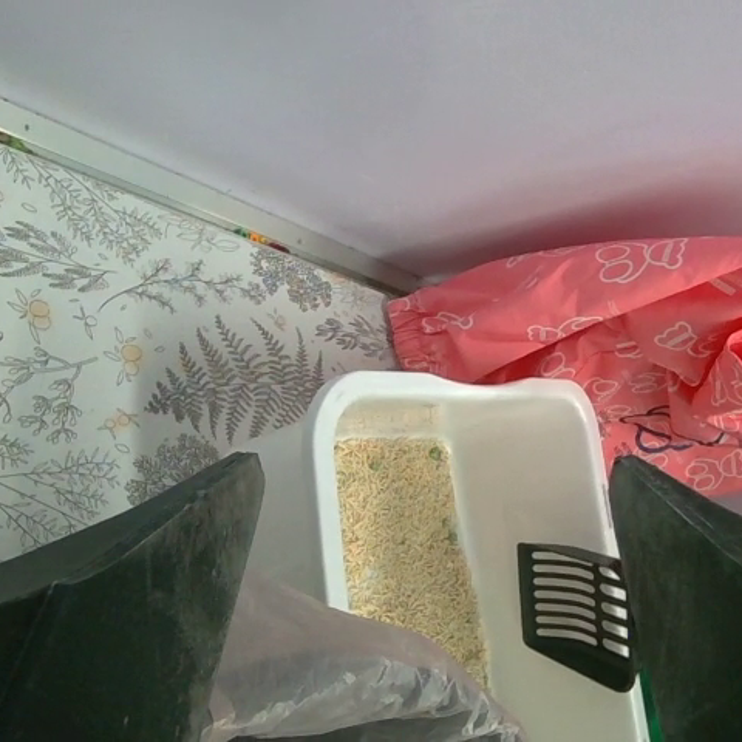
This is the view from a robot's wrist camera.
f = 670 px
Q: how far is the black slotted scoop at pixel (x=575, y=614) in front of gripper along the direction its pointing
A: ~11.2 centimeters
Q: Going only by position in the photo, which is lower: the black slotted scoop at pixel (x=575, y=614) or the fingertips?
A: the black slotted scoop at pixel (x=575, y=614)
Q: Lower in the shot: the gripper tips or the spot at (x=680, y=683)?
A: the spot at (x=680, y=683)
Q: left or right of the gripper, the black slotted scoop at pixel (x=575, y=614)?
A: right
